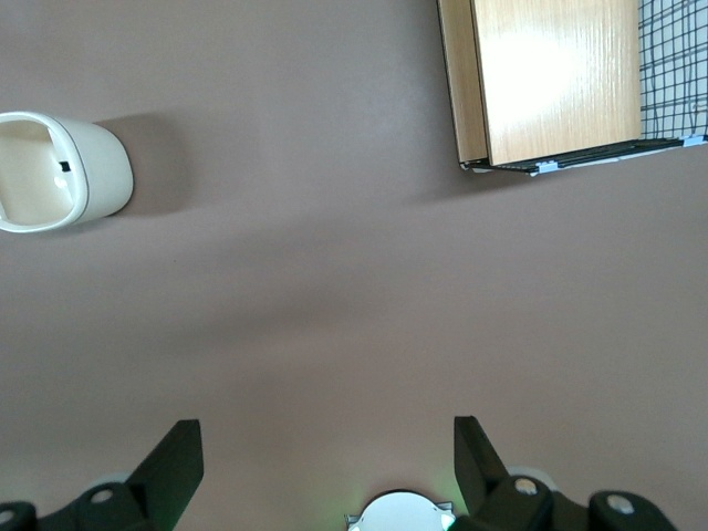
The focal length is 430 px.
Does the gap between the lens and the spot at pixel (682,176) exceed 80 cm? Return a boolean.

False

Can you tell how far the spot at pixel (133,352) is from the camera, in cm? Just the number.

67

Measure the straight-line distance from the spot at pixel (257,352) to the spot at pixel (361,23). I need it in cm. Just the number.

49

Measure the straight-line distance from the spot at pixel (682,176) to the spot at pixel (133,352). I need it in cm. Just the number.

86

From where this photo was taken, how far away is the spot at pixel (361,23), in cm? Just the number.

55

